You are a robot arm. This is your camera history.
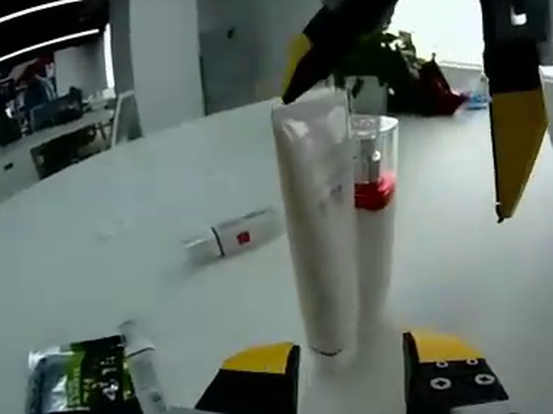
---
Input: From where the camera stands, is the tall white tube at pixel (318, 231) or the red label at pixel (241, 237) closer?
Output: The tall white tube.
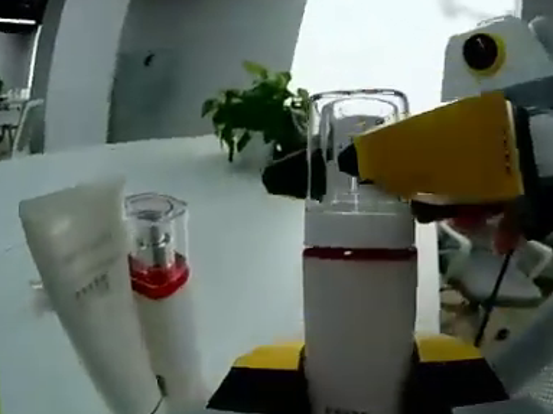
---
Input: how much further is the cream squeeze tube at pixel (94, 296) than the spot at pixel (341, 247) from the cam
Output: 4.4 centimetres.
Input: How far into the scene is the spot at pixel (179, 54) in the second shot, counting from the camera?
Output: 279.1 centimetres.
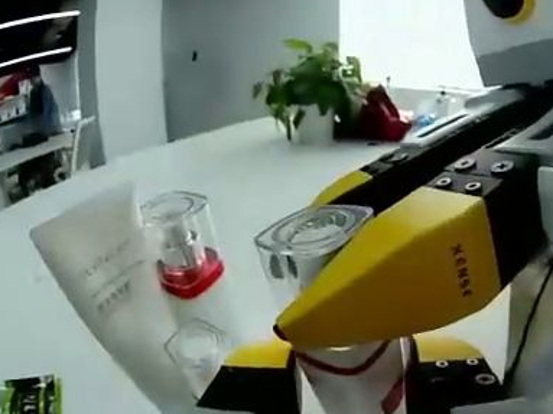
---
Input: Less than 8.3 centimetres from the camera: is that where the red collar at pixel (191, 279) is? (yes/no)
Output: No.
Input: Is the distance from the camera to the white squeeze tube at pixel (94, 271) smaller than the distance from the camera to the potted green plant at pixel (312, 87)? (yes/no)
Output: Yes.
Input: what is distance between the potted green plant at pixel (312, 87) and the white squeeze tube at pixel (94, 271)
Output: 87.9 centimetres.
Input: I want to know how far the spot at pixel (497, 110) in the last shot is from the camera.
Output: 9.5 centimetres.
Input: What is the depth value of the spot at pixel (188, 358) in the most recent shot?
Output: 12.9 centimetres.
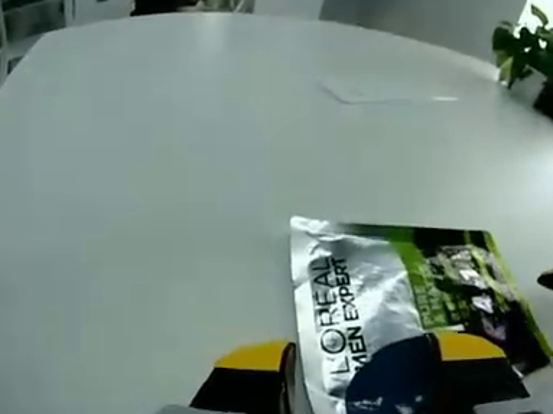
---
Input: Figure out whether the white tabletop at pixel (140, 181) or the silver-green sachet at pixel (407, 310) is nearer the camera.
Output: The silver-green sachet.
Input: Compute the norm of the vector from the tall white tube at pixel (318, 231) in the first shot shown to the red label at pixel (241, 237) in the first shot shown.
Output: 22.5 centimetres.
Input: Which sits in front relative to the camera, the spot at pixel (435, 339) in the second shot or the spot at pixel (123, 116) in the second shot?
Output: The spot at pixel (435, 339) in the second shot.
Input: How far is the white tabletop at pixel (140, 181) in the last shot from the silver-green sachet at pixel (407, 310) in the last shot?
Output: 18.0 centimetres.
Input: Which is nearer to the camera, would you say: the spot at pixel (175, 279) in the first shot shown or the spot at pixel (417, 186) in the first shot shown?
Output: The spot at pixel (175, 279) in the first shot shown.
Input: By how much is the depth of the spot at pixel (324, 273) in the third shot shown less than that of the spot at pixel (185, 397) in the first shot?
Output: 13.2 centimetres.
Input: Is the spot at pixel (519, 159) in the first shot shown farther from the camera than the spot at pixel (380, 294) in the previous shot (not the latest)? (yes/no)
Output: Yes.
